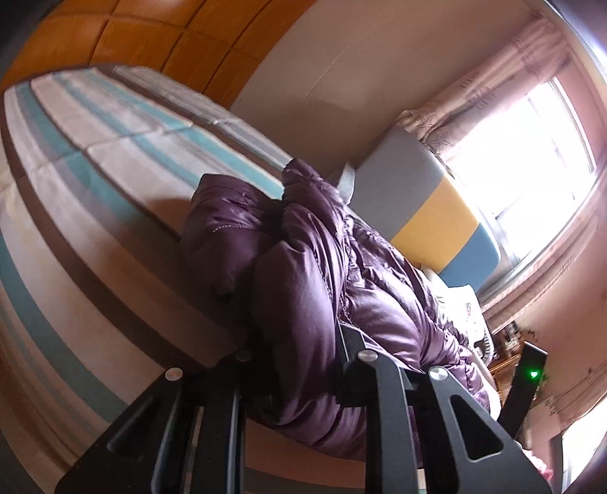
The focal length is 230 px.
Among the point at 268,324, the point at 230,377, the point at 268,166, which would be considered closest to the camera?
the point at 230,377

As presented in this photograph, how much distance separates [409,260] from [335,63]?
1.21 meters

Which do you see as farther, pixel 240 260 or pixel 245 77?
pixel 245 77

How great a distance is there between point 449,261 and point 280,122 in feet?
4.23

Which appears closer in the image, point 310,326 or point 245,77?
point 310,326

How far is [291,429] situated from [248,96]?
5.393 ft

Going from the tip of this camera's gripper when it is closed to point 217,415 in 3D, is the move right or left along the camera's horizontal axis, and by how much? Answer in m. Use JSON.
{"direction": "left", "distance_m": 0.024}

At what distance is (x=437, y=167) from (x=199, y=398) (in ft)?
4.08

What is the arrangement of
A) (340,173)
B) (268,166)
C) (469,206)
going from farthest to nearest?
(469,206)
(340,173)
(268,166)

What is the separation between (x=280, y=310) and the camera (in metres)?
0.09

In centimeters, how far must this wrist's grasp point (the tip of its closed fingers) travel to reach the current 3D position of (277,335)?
4.6

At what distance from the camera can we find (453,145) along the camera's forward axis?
3.157ft

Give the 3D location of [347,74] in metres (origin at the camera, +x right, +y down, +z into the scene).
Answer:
(0.260, -1.040, 1.042)

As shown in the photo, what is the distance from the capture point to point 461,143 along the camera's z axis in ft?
3.21

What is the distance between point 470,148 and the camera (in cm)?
109.5

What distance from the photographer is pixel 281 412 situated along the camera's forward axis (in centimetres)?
7.3

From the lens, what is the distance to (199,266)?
114mm

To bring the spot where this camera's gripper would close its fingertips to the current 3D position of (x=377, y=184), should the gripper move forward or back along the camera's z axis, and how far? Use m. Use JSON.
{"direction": "forward", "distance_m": 0.895}

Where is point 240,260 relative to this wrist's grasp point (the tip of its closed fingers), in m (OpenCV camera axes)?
(-0.030, -0.031, -0.019)

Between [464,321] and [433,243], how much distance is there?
45.8cm

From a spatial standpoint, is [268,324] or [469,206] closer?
[268,324]

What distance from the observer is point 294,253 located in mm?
102

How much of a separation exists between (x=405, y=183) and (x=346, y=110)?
56.6cm

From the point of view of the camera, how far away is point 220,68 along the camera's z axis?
88.9cm

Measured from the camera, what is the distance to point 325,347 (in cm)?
8.6

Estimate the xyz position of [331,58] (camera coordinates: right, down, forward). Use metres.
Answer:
(0.166, -1.152, 1.016)

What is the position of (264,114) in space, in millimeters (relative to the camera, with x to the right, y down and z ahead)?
(-246, -880, 1283)
